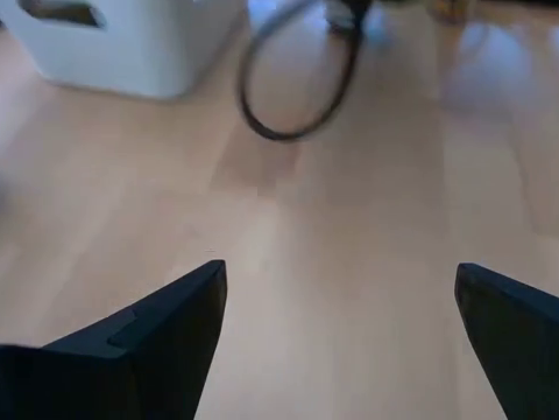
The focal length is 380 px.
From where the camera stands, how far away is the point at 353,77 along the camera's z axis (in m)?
0.29

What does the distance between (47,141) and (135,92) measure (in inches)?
2.61

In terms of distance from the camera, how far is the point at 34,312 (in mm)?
181

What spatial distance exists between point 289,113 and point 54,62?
168 millimetres

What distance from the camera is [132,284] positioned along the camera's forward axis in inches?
7.46

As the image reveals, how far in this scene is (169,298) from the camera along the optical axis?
0.08m

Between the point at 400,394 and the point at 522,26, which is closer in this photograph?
the point at 400,394

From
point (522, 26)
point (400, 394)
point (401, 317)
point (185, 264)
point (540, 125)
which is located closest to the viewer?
point (400, 394)

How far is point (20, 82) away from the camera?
0.29 metres

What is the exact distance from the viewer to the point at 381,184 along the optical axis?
22.6cm

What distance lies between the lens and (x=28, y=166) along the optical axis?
0.787ft

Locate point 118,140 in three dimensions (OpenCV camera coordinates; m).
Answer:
(-0.106, -0.046, 0.253)

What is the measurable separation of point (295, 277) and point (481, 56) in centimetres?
26.4

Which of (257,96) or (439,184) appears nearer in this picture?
(439,184)

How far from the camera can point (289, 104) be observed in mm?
275

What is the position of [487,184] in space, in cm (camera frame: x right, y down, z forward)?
(12.8, -1.5, 22.5)

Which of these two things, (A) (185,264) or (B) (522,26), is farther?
(B) (522,26)

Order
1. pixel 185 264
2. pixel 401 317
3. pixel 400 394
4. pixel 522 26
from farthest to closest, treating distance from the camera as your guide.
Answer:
pixel 522 26
pixel 185 264
pixel 401 317
pixel 400 394

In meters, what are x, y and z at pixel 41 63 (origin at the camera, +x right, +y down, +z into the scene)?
(-0.169, -0.104, 0.276)

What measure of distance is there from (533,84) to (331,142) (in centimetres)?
18.1

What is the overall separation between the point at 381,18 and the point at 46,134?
11.80 inches

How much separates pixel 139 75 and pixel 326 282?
0.618ft

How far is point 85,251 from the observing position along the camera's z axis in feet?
0.66
